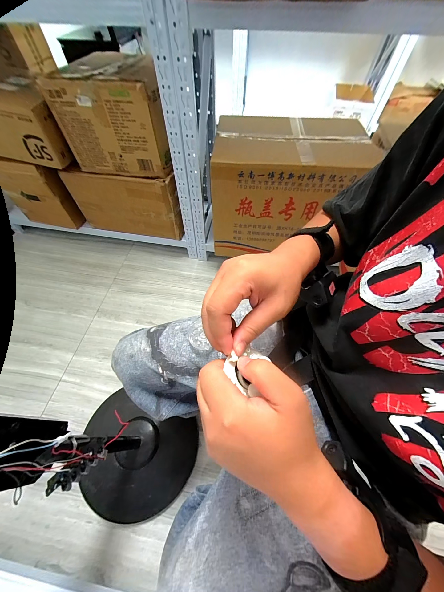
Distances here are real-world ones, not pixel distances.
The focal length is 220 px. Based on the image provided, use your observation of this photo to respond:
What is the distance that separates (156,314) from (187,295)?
0.180 metres

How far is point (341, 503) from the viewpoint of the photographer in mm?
158

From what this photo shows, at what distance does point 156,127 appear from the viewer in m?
0.770

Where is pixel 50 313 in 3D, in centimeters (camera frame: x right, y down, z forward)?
(-86.0, 8.9, 110.5)

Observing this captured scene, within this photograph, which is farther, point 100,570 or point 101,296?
point 101,296

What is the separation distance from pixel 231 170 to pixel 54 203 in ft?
2.961

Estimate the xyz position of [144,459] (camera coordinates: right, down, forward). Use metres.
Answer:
(-0.268, 0.564, 0.761)

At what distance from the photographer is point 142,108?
2.335 feet

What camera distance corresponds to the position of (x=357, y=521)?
0.512ft

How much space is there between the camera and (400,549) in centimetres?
15.5

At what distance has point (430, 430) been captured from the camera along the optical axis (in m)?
0.176

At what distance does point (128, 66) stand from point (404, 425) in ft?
4.105

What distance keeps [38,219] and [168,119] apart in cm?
95.9

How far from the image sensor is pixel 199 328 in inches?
16.04

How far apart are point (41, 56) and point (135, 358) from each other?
1676 millimetres

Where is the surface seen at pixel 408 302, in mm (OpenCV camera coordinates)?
(160, 5, 189)

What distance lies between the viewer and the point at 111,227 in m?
1.166

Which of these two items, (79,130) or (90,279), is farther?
(90,279)

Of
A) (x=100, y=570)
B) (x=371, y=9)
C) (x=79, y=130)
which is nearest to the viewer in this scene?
(x=371, y=9)

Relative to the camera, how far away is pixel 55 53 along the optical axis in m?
1.125

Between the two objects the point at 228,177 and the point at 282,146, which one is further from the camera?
the point at 282,146

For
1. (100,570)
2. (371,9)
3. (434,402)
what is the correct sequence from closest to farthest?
(434,402) < (371,9) < (100,570)

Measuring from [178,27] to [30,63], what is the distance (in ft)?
3.682
